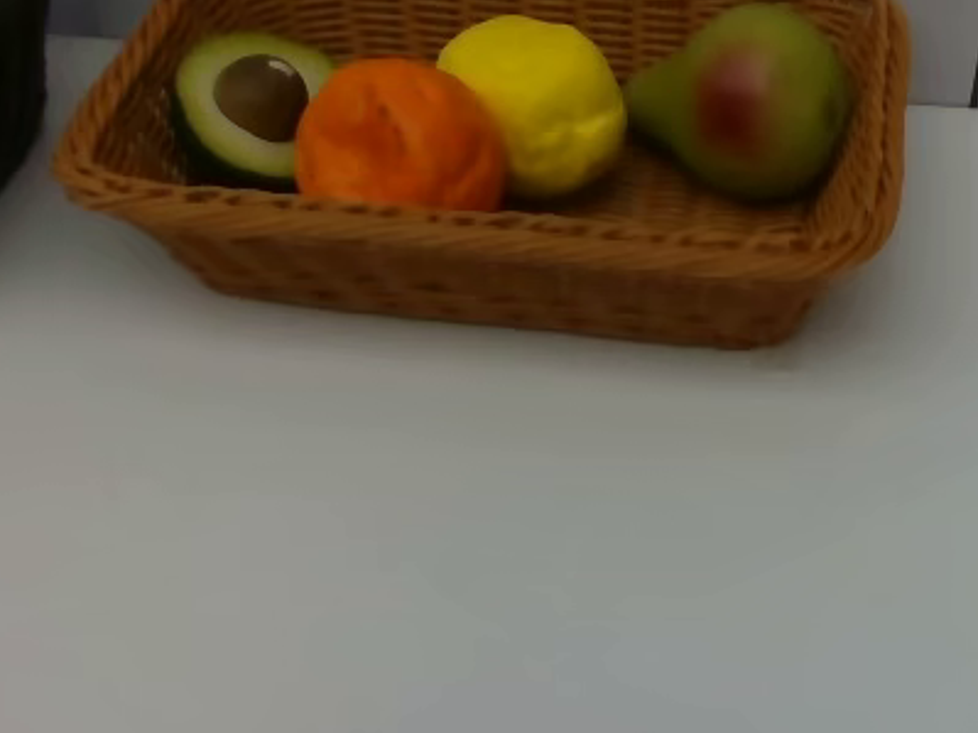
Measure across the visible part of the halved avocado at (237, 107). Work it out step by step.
Physical span ≈ 4.7 cm
Edge pixels: (172, 86), (295, 127)
Span in pixels = √((295 − 172)² + (127 − 86)²) = 130 px
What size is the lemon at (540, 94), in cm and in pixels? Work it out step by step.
Physical span ≈ 7.0 cm
Edge pixels: (496, 17), (591, 183)
Span in pixels = √((591 − 496)² + (183 − 17)²) = 191 px
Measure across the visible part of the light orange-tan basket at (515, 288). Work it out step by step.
Physical span ≈ 28.6 cm
Edge pixels: (84, 100), (902, 169)
Span in pixels = √((902 − 84)² + (169 − 100)²) = 821 px
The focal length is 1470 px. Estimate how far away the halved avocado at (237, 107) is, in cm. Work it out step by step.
Distance from the camera = focal length × physical span ÷ span in pixels = 1470 × 4.7 ÷ 130 = 53.1 cm
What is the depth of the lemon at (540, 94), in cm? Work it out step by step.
Distance from the camera = focal length × physical span ÷ span in pixels = 1470 × 7.0 ÷ 191 = 53.9 cm
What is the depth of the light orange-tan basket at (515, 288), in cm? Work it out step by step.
Distance from the camera = focal length × physical span ÷ span in pixels = 1470 × 28.6 ÷ 821 = 51.2 cm
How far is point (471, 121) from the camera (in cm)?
52.8
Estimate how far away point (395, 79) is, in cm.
52.0
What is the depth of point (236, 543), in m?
0.466
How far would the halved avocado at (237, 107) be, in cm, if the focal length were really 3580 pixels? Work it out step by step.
Distance from the camera = focal length × physical span ÷ span in pixels = 3580 × 4.7 ÷ 130 = 129.4 cm
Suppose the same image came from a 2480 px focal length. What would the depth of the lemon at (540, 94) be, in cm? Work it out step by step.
Distance from the camera = focal length × physical span ÷ span in pixels = 2480 × 7.0 ÷ 191 = 90.9 cm
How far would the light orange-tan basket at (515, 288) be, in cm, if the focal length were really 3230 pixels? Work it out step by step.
Distance from the camera = focal length × physical span ÷ span in pixels = 3230 × 28.6 ÷ 821 = 112.5 cm
